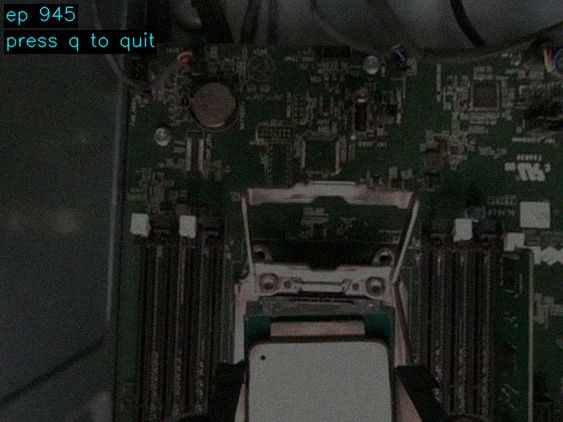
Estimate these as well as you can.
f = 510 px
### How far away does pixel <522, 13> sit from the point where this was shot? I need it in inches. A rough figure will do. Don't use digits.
nine inches

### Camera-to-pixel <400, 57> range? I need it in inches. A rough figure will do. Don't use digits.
eight inches

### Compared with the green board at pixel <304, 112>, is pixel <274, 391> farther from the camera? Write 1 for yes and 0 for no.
0

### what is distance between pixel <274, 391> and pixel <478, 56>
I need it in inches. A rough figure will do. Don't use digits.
seven inches

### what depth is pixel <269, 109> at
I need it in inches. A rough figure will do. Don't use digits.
nine inches

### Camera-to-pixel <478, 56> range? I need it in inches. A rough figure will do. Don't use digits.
nine inches

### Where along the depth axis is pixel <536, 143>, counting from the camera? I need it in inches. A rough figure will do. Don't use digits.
nine inches

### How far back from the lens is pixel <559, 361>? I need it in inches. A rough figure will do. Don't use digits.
nine inches

